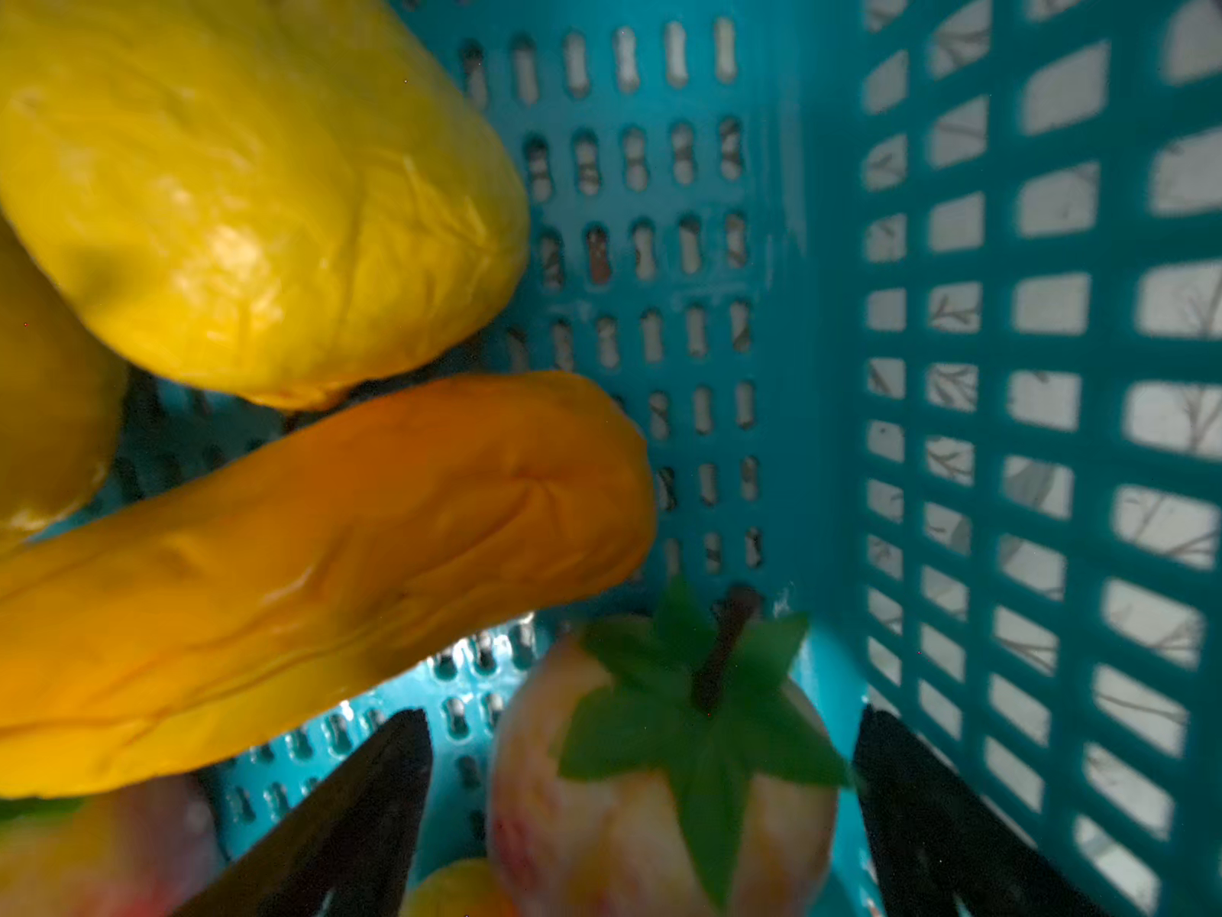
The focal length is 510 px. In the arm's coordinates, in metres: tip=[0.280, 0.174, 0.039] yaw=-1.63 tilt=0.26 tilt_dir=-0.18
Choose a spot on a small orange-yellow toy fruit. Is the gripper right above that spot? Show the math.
Small orange-yellow toy fruit: pixel (164, 635)
Going straight down, the gripper lands at: (639, 739)
Error right in the picture ≈ -0.063 m
Error up in the picture ≈ 0.032 m
Picture right, in the arm's axes = (cos(yaw), sin(yaw)) = (cos(-1.63), sin(-1.63)) = (-0.059, -0.998)
Picture up, in the arm's axes = (-sin(yaw), cos(yaw)) = (0.998, -0.059)
Move = error right × picture right + error up × picture up = -0.063 × (-0.059, -0.998) + 0.032 × (0.998, -0.059) = (0.036, 0.061) m
Goal = tip + move = (0.280, 0.174) + (0.036, 0.061) = (0.316, 0.235) m
Length of the move = √(0.036² + 0.061²) = 0.071 m
Lined up (within 0.02 m)? 0.071 ≥ 0.02, so no
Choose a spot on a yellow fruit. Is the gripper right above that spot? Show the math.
Yellow fruit: pixel (261, 189)
Going straight down, the gripper lands at: (639, 739)
Error right in the picture ≈ -0.039 m
Error up in the picture ≈ 0.083 m
Picture right, in the arm's axes = (cos(yaw), sin(yaw)) = (cos(-1.63), sin(-1.63)) = (-0.059, -0.998)
Picture up, in the arm's axes = (-sin(yaw), cos(yaw)) = (0.998, -0.059)
Move = error right × picture right + error up × picture up = -0.039 × (-0.059, -0.998) + 0.083 × (0.998, -0.059) = (0.085, 0.034) m
Goal = tip + move = (0.280, 0.174) + (0.085, 0.034) = (0.365, 0.208) m
Length of the move = √(0.085² + 0.034²) = 0.092 m
Lined up (within 0.02 m)? 0.092 ≥ 0.02, so no
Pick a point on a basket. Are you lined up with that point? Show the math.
Basket: pixel (969, 275)
Going straight down, the gripper lands at: (639, 739)
Error right in the picture ≈ 0.046 m
Error up in the picture ≈ 0.076 m
Picture right, in the arm's axes = (cos(yaw), sin(yaw)) = (cos(-1.63), sin(-1.63)) = (-0.059, -0.998)
Picture up, in the arm's axes = (-sin(yaw), cos(yaw)) = (0.998, -0.059)
Move = error right × picture right + error up × picture up = 0.046 × (-0.059, -0.998) + 0.076 × (0.998, -0.059) = (0.073, -0.050) m
Goal = tip + move = (0.280, 0.174) + (0.073, -0.050) = (0.353, 0.124) m
Length of the move = √(0.073² + (-0.050)²) = 0.088 m
Lined up (within 0.02 m)? 0.088 ≥ 0.02, so no
